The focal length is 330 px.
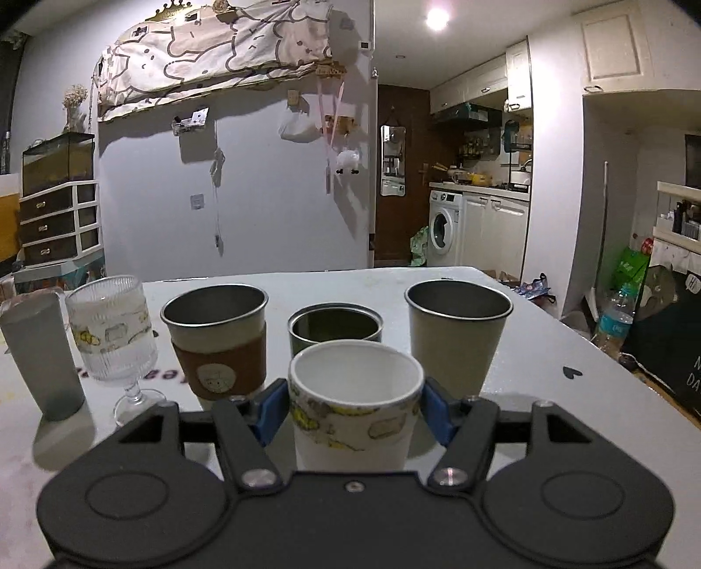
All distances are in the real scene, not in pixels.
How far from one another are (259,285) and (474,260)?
2171mm

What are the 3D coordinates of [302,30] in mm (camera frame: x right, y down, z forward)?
(-199, -990, 858)

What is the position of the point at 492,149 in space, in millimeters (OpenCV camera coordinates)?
(1275, -1460, 2653)

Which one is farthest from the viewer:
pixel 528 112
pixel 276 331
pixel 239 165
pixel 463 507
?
pixel 528 112

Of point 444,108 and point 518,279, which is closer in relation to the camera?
point 518,279

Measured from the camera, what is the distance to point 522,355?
34.6 cm

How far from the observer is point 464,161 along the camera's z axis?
10.427 feet

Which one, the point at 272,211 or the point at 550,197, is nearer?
the point at 272,211

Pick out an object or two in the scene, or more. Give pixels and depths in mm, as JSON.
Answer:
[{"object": "white cup", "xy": [355, 412], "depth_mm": 107}]

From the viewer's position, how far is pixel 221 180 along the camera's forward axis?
1075mm

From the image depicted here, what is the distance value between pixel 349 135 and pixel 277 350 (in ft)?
3.231

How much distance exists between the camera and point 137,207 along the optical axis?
103.3cm

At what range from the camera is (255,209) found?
3.739 feet

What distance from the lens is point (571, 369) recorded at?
311mm

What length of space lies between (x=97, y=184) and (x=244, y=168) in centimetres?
65.7

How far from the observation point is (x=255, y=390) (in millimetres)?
236

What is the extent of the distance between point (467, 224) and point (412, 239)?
3.199 ft

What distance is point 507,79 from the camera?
5.526 feet
